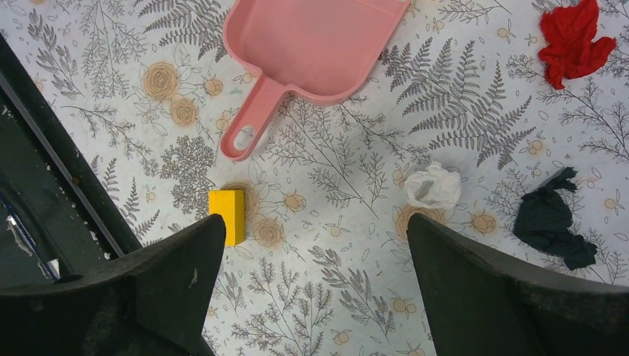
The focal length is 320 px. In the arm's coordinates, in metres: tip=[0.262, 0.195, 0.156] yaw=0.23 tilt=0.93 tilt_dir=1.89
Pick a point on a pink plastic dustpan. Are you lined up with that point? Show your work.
Pink plastic dustpan: at (306, 44)
Going straight down, the gripper lands at: (336, 208)
Offset right in the picture ≈ -0.027 m
Offset up in the picture ≈ 0.157 m
Picture right, in the arm's axes = (cos(yaw), sin(yaw)) = (cos(0.23), sin(0.23)) = (0.974, 0.228)
Picture up, in the arm's axes = (-sin(yaw), cos(yaw)) = (-0.228, 0.974)
Move = offset right × picture right + offset up × picture up = -0.027 × (0.974, 0.228) + 0.157 × (-0.228, 0.974) = (-0.062, 0.147) m
Goal = tip + move = (0.262, 0.195) + (-0.062, 0.147) = (0.200, 0.342) m
Length of the move = √((-0.062)² + 0.147²) = 0.160 m
Lined up (within 0.02 m)? 0.160 ≥ 0.02, so no
